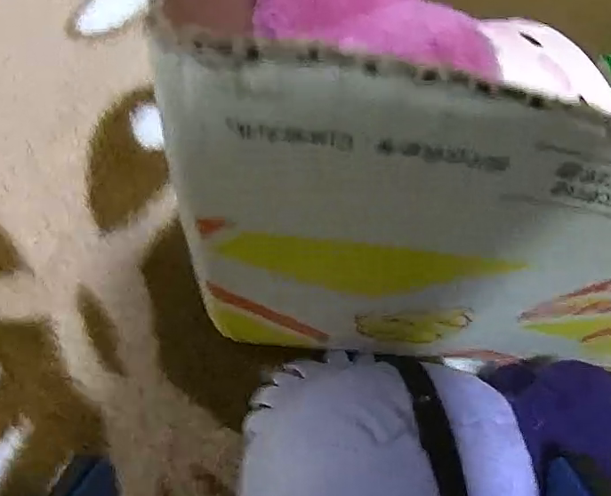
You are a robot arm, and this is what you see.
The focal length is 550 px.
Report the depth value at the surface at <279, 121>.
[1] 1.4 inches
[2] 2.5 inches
2
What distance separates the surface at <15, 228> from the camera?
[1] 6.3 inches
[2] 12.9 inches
1
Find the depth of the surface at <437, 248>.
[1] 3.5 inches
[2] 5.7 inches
1
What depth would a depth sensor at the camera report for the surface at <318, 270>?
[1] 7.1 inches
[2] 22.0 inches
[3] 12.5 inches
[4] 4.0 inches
4
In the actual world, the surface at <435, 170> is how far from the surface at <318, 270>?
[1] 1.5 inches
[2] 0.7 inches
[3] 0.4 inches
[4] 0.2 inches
1
